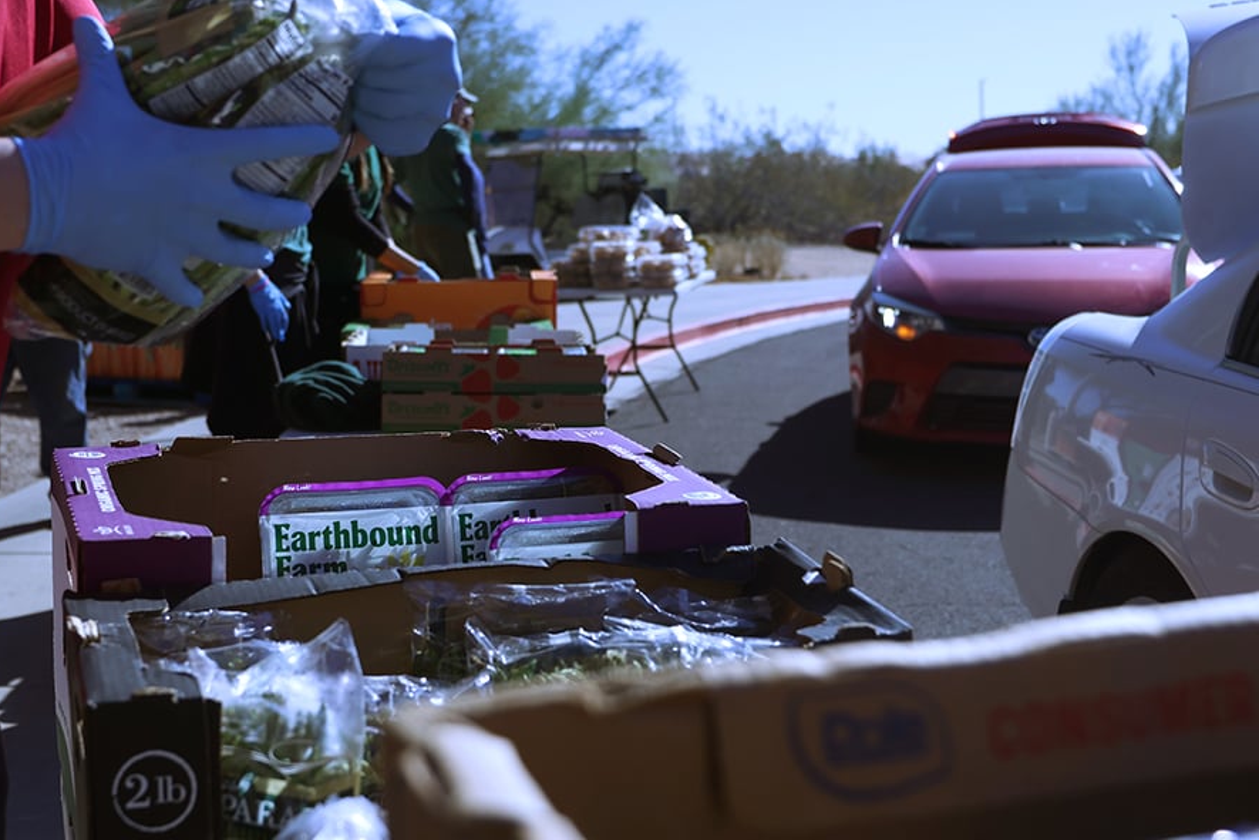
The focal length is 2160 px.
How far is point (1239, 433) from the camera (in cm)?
222.4
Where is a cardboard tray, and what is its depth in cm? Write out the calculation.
Position in the image: (226, 490)
Edge pixels: (51, 514), (746, 501)
Size in the image = sqrt((746 - 51)^2 + (514 - 501)^2) = 695 px
Actual size ≈ 62.0 cm
Distance from the camera = focal length * actual size / size in the image = 2160 * 62.0 / 695 = 192.7 cm
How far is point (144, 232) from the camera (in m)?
1.440
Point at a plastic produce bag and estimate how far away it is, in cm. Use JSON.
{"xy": [206, 86], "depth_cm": 143.8}
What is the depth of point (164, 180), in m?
1.422
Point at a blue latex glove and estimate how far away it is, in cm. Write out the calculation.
Position in the image: (151, 181)
Edge pixels: (20, 150), (305, 219)
Size in the image = sqrt((305 - 20)^2 + (219 - 150)^2) = 293 px
Actual size ≈ 19.5 cm
Distance from the camera = focal length * actual size / size in the image = 2160 * 19.5 / 293 = 143.8 cm
